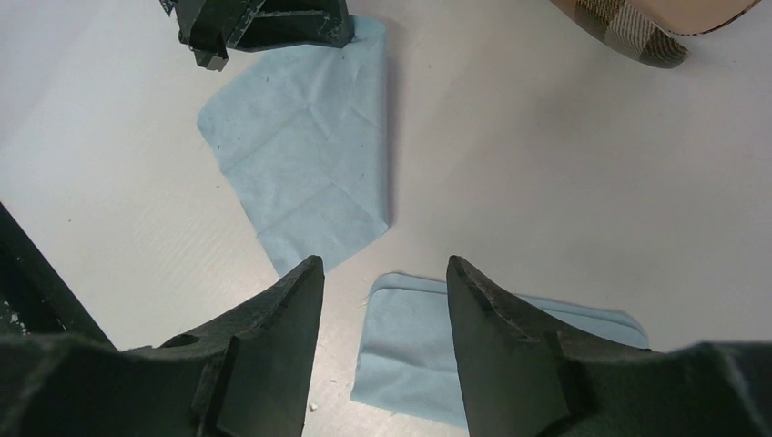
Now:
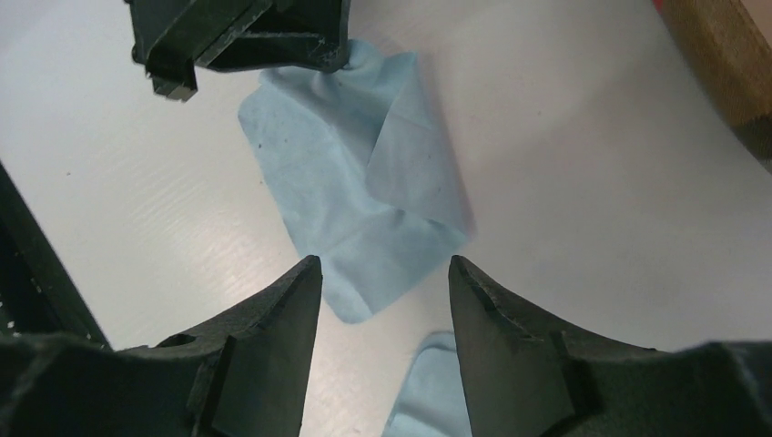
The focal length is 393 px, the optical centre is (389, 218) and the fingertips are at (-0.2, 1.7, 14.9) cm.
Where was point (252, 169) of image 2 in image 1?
[213, 169]
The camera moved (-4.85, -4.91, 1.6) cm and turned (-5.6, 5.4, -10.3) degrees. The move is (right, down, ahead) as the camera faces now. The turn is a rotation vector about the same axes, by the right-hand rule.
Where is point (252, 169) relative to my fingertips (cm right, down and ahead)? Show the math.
In image 1: (213, 169)
Lens distortion: small
Corrected for the turn = (213, 169) rotated by (5.6, -5.4, 10.3) degrees = (178, 90)
Disparity in y = 90 - 169 = -79 px
Pixels from centre = 90 - 218 = -128 px
Depth = (focal length * move down - pixels from centre * move ahead) / disparity = (393 * (-4.91) - (-128) * 1.6) / (-79) = (-1929.63 - (-204.8)) / (-79) = -1724.83 / (-79) = 21.8 cm
Right of the camera = (x - centre x) * depth / focal length = (252 - 389) * 21.8 / 393 = -7.6 cm
Down from the camera = (y - centre y) * depth / focal length = (169 - 218) * 21.8 / 393 = -2.7 cm
Offset = (right, down, depth) - fingertips = (-7.6, -2.7, 21.8) - (-0.2, 1.7, 14.9) = (-7.4, -4.4, 6.9) cm
Is that point where the fingertips would close? no
